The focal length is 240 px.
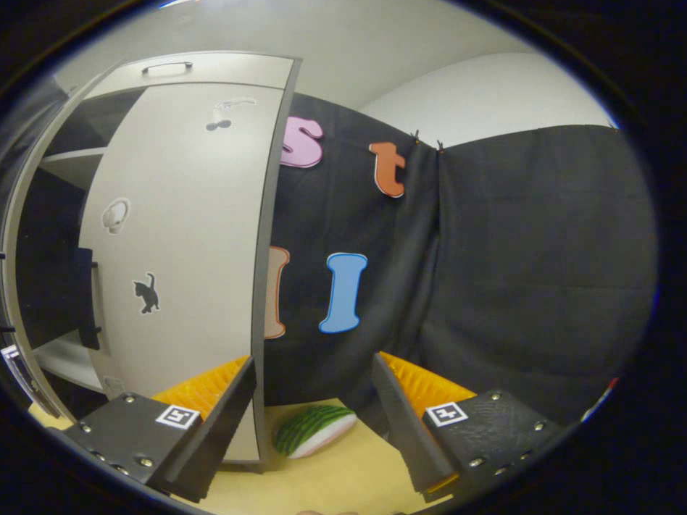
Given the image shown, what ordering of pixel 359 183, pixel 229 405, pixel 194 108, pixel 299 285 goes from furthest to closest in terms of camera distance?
pixel 359 183
pixel 299 285
pixel 194 108
pixel 229 405

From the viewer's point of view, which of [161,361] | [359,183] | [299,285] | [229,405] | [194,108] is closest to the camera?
[229,405]

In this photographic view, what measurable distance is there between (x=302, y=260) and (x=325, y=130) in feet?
1.792

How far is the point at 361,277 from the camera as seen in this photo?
79.3cm

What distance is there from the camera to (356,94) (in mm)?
1665

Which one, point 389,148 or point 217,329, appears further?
point 389,148

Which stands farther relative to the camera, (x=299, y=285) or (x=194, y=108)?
(x=299, y=285)

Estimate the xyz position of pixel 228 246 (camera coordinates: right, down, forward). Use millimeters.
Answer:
(-136, -15, 251)

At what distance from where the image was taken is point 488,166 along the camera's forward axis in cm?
80.4

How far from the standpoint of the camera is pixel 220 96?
241mm

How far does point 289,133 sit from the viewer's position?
0.659 meters

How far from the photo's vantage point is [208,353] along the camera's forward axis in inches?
9.08

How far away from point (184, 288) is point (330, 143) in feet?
2.399

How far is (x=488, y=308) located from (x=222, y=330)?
85.0 centimetres

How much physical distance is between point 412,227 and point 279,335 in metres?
0.674

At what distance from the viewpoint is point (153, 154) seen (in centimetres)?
19.8

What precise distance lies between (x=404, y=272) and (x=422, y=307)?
20.1cm

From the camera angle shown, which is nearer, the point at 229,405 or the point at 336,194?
the point at 229,405

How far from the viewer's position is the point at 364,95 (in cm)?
166.8

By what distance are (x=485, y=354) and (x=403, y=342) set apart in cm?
35.8

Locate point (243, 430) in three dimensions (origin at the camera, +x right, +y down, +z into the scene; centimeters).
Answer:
(-14.6, 31.6, 24.5)

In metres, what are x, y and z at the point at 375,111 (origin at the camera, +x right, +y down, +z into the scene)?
(0.333, -1.443, 1.656)

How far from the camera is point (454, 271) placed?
2.886ft
